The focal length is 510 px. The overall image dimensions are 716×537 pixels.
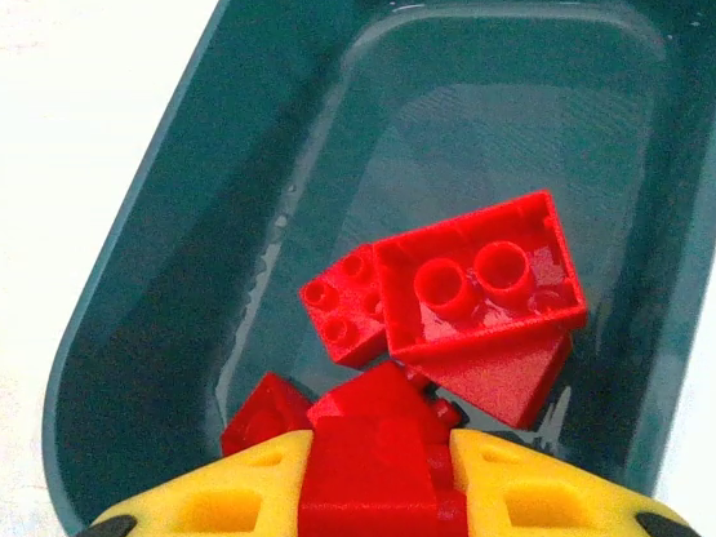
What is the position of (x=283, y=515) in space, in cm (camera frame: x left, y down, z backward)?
(0.9, 3.1, -6.3)

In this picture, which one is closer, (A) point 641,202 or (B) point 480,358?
(B) point 480,358

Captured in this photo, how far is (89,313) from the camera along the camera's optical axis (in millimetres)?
163

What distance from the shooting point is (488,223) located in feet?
0.416

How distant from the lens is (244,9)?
0.185 m

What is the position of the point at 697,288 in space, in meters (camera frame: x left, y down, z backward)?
(-0.066, 0.004, -0.096)

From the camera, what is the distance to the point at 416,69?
218mm

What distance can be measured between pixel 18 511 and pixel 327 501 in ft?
0.780

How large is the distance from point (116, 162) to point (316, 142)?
128mm

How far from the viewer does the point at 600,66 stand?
0.608 feet

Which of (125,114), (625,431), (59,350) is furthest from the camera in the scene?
(125,114)

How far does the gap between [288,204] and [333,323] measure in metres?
0.069

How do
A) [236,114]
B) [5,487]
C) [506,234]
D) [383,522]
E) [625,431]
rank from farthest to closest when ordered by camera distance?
1. [5,487]
2. [236,114]
3. [506,234]
4. [625,431]
5. [383,522]

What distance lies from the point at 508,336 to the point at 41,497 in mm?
225

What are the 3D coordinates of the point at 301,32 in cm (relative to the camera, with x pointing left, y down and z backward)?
(2.3, -9.5, -20.5)

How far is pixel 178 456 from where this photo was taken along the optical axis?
0.607ft

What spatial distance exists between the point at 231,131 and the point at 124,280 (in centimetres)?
6.7

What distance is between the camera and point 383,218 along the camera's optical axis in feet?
0.672

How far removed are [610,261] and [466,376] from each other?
71mm

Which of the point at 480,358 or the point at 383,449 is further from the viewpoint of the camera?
the point at 480,358

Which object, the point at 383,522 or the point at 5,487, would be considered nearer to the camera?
the point at 383,522

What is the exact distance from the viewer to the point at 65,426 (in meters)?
0.154

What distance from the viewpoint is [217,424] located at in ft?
0.659
